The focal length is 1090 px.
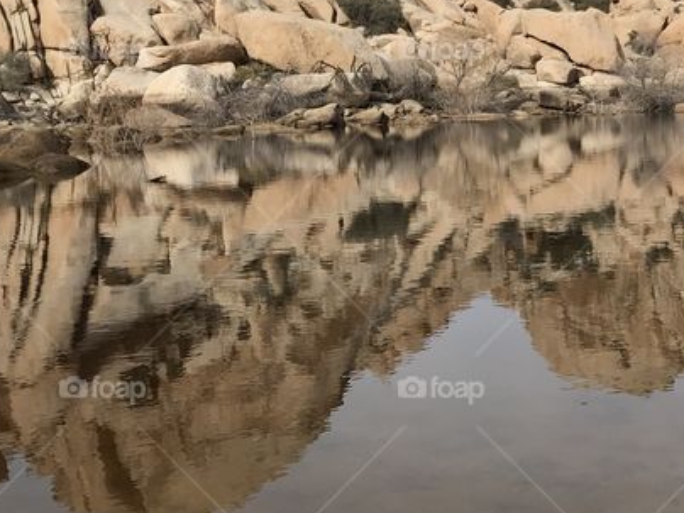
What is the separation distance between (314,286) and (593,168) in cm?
1420

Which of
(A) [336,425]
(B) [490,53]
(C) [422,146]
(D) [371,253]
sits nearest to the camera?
(A) [336,425]

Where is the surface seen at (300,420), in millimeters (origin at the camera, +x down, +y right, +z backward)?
(1070, -265, -7378)

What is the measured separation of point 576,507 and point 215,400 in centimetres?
291

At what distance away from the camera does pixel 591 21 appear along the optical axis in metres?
54.5

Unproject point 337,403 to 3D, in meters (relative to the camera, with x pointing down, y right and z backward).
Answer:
(1.01, -0.02, -7.73)

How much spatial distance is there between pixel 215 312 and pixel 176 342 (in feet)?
3.63

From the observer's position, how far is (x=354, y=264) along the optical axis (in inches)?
503

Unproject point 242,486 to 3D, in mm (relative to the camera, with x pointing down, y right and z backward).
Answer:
(1263, -540, -6257)

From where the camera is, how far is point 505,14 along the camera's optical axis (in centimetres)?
5736

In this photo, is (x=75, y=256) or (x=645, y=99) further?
(x=645, y=99)

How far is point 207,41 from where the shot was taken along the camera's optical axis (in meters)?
44.7

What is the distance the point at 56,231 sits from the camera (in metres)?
16.7

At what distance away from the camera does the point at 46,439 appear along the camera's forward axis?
717 cm

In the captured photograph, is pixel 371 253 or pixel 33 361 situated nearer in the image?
pixel 33 361

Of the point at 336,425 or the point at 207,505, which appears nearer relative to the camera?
the point at 207,505

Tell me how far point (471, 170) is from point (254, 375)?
659 inches

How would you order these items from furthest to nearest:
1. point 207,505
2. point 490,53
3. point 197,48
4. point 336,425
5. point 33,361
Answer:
point 490,53 > point 197,48 > point 33,361 > point 336,425 > point 207,505

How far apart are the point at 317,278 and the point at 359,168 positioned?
13.5 meters

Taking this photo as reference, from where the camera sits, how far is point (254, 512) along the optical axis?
5891mm

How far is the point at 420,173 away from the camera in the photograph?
78.2ft

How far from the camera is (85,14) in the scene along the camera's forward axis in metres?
46.2

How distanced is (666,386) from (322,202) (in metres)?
11.6
